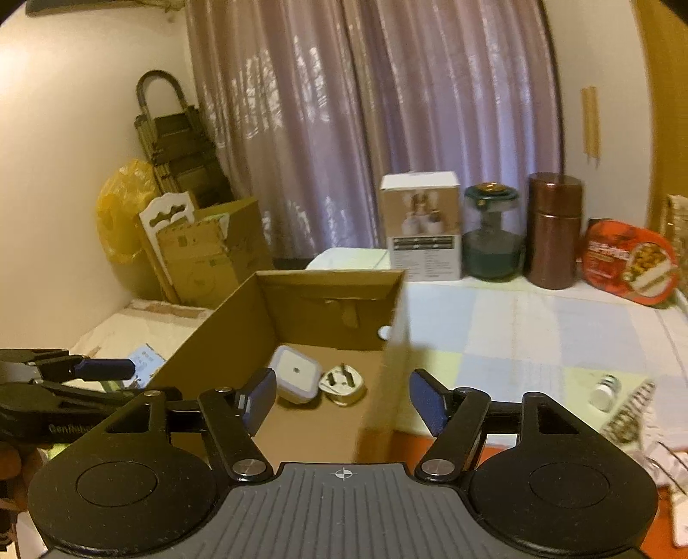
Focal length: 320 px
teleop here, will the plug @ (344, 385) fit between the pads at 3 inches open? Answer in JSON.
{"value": true}
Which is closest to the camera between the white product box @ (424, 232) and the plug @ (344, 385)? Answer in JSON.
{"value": "plug"}
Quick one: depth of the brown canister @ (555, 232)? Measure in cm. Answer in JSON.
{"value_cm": 45.0}
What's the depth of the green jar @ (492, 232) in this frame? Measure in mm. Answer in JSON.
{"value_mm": 502}
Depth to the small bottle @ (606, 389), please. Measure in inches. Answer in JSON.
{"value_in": 10.4}
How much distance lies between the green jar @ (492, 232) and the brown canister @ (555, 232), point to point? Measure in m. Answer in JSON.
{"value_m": 0.114}
